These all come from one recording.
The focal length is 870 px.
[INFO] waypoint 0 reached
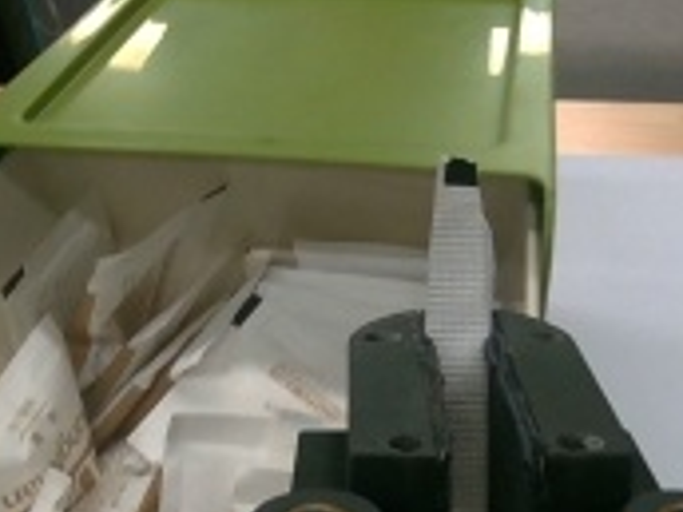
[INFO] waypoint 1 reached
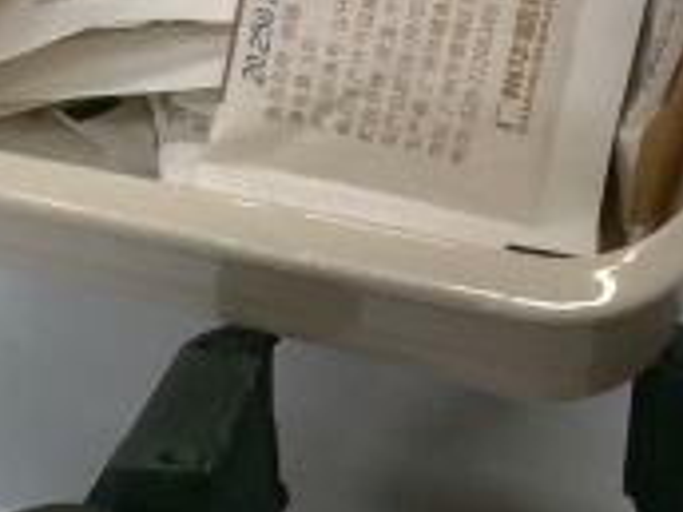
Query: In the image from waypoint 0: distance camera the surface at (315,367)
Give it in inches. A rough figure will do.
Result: 8
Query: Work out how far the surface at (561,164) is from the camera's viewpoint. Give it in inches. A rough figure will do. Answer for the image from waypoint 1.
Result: 4
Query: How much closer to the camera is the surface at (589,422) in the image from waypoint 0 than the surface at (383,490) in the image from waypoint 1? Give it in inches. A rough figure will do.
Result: 2
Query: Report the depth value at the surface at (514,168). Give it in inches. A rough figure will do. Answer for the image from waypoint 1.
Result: 4
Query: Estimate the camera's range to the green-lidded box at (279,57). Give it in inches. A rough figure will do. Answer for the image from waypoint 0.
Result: 10
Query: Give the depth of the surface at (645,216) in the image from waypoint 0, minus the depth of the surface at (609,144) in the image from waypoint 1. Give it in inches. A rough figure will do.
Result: 11
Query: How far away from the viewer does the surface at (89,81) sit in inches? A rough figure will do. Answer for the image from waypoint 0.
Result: 9
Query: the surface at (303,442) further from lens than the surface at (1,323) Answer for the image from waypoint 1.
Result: No.
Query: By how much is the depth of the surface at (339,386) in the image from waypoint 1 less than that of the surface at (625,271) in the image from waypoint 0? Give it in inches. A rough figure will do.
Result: 9
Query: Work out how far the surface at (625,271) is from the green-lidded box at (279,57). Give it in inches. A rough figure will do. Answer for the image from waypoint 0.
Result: 7
